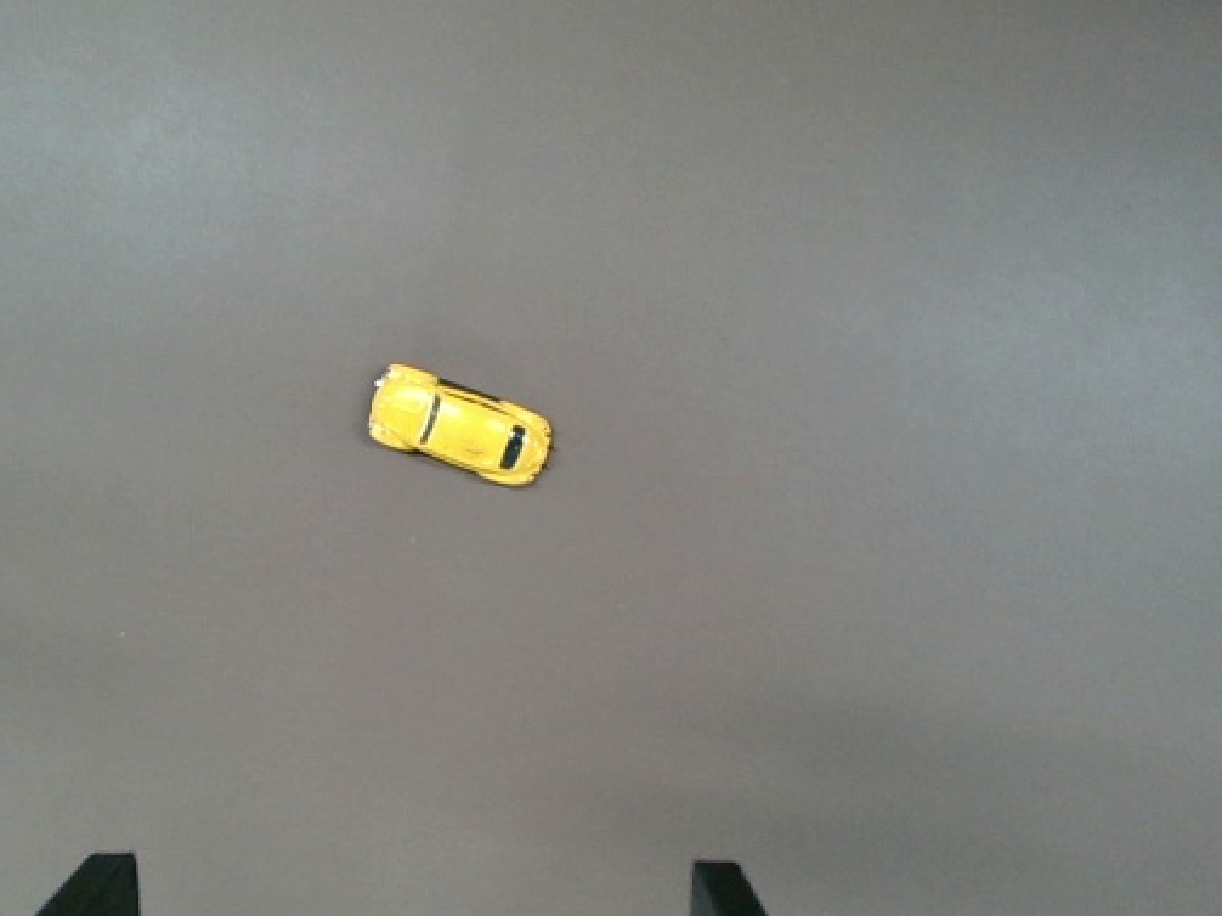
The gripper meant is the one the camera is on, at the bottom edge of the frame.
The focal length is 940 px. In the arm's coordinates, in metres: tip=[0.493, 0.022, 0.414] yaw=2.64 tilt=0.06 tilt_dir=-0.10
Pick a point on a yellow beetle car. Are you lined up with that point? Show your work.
Yellow beetle car: pixel (474, 431)
Going straight down, the gripper lands at: (495, 541)
Offset right in the image ≈ -0.010 m
Offset up in the image ≈ 0.069 m
Image right, in the arm's axes = (cos(yaw), sin(yaw)) = (cos(2.64), sin(2.64)) = (-0.877, 0.481)
Image up, in the arm's axes = (-sin(yaw), cos(yaw)) = (-0.481, -0.877)
Move = offset right * image right + offset up * image up = -0.010 * (-0.877, 0.481) + 0.069 * (-0.481, -0.877) = (-0.024, -0.065) m
Goal = tip + move = (0.493, 0.022) + (-0.024, -0.065) = (0.469, -0.043) m
Length of the move = sqrt((-0.024)^2 + (-0.065)^2) = 0.069 m
Lined up (within 0.02 m)? 0.069 >= 0.02, so no
